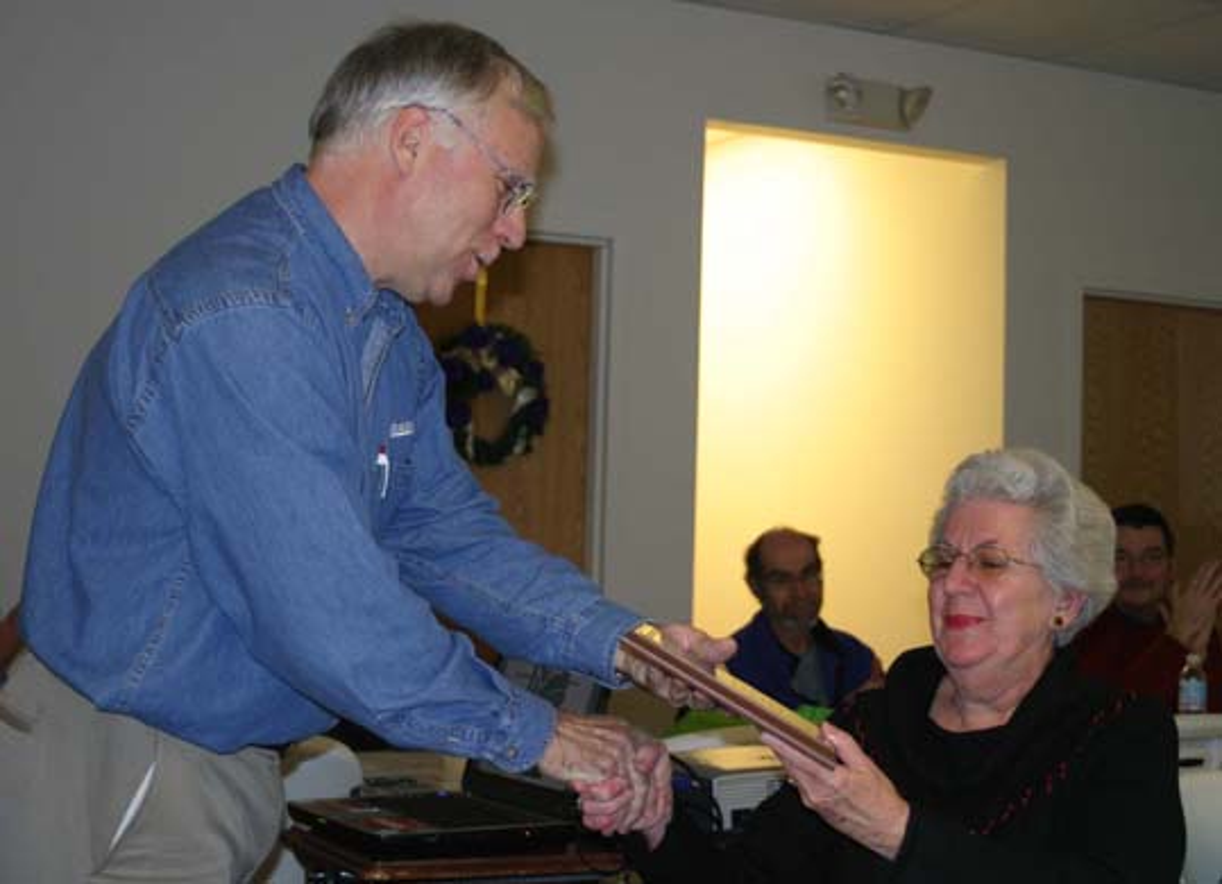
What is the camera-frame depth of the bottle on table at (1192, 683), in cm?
389.1
